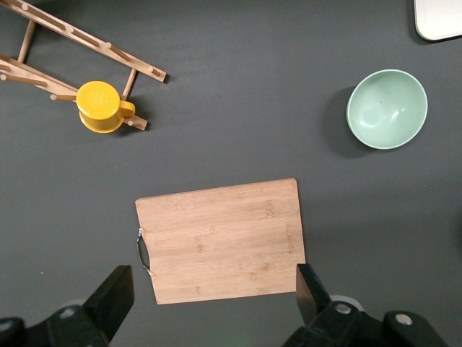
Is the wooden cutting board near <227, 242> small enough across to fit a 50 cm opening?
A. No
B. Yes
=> B
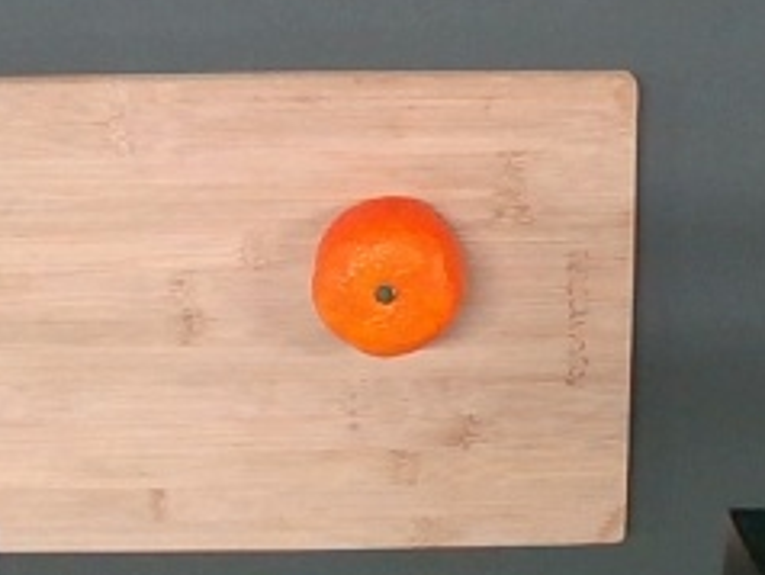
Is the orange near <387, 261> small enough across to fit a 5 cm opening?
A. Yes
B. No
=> B
